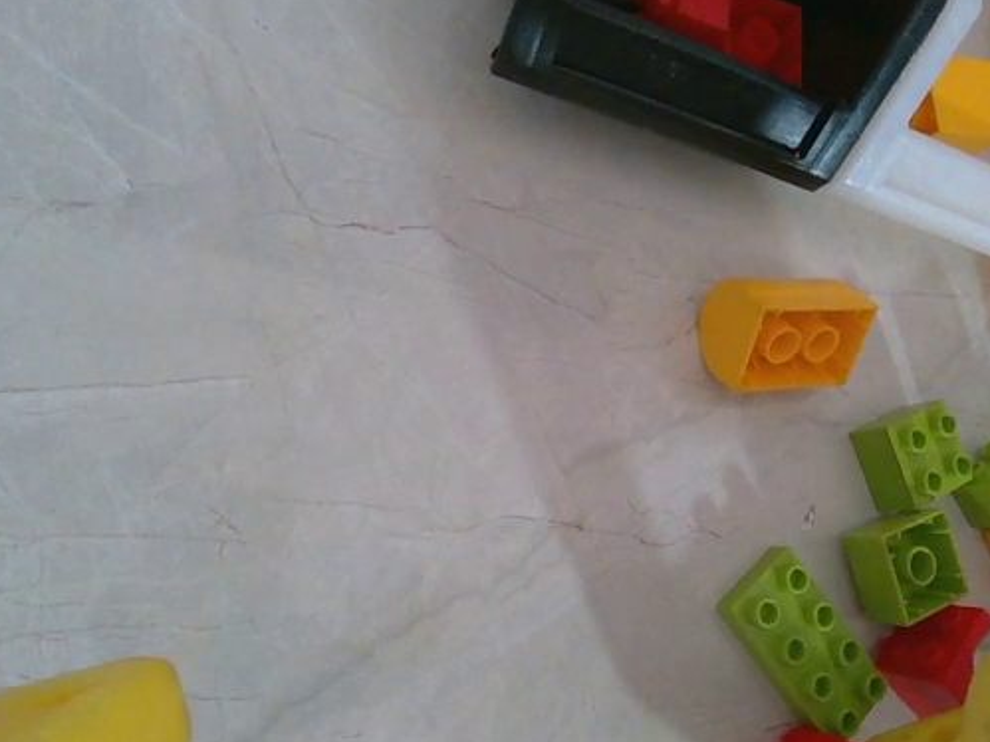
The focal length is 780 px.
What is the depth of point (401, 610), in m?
0.218
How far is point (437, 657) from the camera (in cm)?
22.0
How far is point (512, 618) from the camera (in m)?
0.230
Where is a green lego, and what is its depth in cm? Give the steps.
Location: (774, 608)
Edge pixels: (748, 572), (861, 721)
Size in pixels = √((861 - 748)² + (721 - 572)²) = 187 px
True size ≈ 6.1 cm
Depth = focal length × true size / size in pixels = 780 × 6.1 / 187 = 25.4 cm
